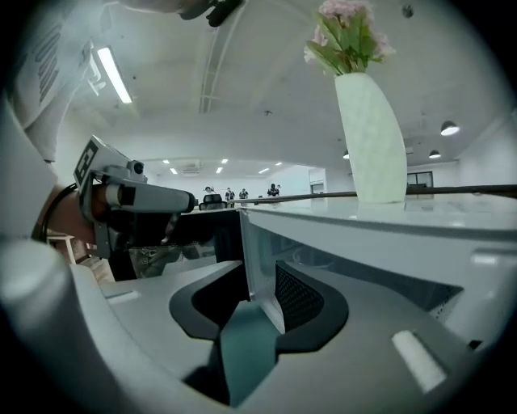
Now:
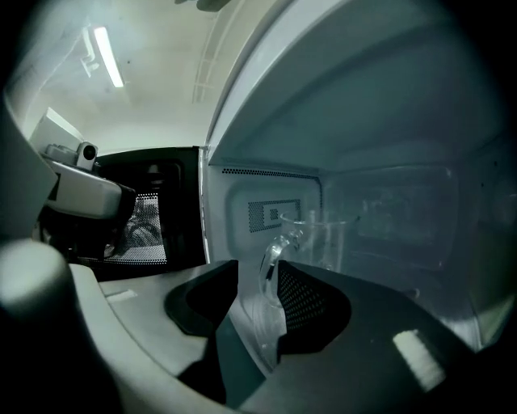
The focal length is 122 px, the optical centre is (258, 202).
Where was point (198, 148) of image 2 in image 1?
[239, 211]
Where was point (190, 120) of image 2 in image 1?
[198, 130]
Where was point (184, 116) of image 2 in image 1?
[193, 127]
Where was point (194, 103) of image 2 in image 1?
[201, 113]
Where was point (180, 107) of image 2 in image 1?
[188, 117]
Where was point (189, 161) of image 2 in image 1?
[234, 220]
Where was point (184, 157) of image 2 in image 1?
[231, 218]
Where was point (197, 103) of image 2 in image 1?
[204, 112]
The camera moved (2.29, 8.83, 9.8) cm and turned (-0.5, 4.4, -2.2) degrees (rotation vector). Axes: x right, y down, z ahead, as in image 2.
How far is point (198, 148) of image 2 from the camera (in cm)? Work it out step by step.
Same point in image 1: (239, 211)
Lens distortion: too large to triangulate
Depth ≈ 14.8 cm
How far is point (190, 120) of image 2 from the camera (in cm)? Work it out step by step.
Same point in image 1: (198, 130)
Lens distortion: too large to triangulate
Depth ≈ 238.8 cm
